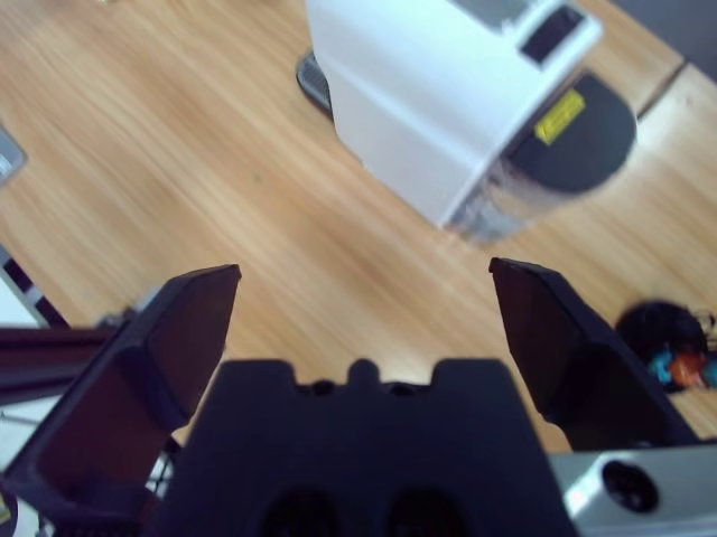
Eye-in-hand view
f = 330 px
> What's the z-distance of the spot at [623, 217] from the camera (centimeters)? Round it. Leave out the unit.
40
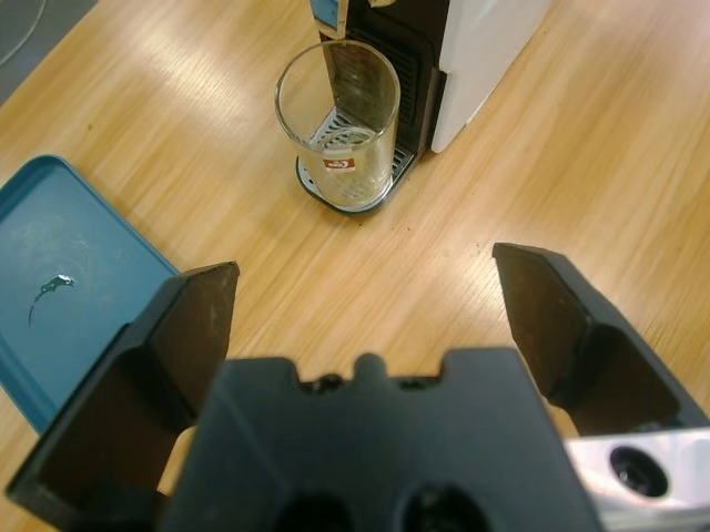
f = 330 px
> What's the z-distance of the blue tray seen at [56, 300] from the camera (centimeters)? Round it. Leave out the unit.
29
